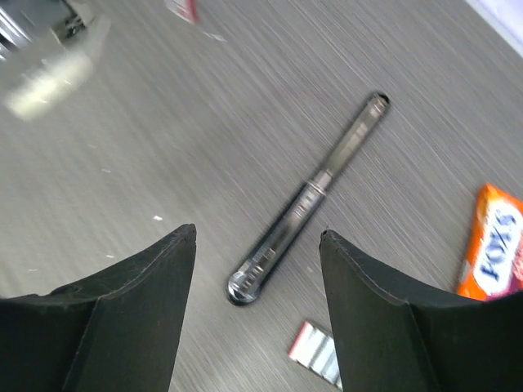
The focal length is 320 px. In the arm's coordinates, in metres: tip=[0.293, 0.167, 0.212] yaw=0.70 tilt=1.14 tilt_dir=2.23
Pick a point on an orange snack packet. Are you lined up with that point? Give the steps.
Orange snack packet: at (493, 265)
Going straight down, the gripper lands at: (244, 261)
Gap right in the picture ~ 0.257 m
Gap up in the picture ~ -0.004 m
Picture right, in the arm's axes = (cos(yaw), sin(yaw)) = (cos(0.70), sin(0.70)) = (0.765, 0.644)
Picture up, in the arm's axes = (-sin(yaw), cos(yaw)) = (-0.644, 0.765)
Move = gap right * picture right + gap up * picture up = 0.257 * (0.765, 0.644) + (-0.004) * (-0.644, 0.765) = (0.199, 0.162) m
Target = tip + move = (0.293, 0.167) + (0.199, 0.162) = (0.492, 0.329) m
Distance to move = sqrt(0.199**2 + 0.162**2) = 0.257 m
Lined up (within 0.02 m)? 0.257 >= 0.02, so no
